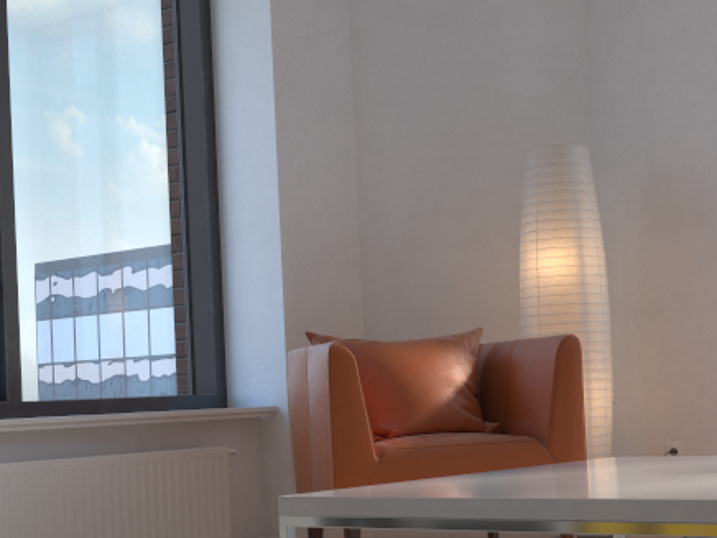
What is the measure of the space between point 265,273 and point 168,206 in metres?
0.50

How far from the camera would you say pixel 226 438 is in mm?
5581

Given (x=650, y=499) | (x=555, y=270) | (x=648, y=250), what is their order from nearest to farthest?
(x=650, y=499)
(x=555, y=270)
(x=648, y=250)

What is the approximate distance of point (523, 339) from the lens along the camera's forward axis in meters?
5.15

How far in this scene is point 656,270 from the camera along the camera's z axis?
5849 mm

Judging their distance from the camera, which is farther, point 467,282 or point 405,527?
point 467,282

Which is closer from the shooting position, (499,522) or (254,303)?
(499,522)

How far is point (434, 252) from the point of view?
6.02 m

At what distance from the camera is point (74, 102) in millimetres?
5618

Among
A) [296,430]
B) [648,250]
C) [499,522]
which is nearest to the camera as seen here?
[499,522]

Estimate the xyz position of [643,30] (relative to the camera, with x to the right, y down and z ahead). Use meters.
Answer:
(1.16, -0.97, 5.94)

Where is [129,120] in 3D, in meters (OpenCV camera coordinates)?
(-0.88, -0.57, 5.80)

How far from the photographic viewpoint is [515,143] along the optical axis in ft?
19.9

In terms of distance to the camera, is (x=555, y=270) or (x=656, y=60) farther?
(x=656, y=60)

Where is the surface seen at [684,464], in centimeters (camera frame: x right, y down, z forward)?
(66, 39, 289)

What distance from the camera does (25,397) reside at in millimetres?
5326

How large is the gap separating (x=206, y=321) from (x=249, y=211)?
0.47m

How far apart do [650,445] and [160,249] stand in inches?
83.3

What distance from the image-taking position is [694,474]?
256cm

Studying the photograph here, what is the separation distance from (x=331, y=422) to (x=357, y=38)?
2.08 metres

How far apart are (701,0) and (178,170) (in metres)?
2.19

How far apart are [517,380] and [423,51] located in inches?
66.6

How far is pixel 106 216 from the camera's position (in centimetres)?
567
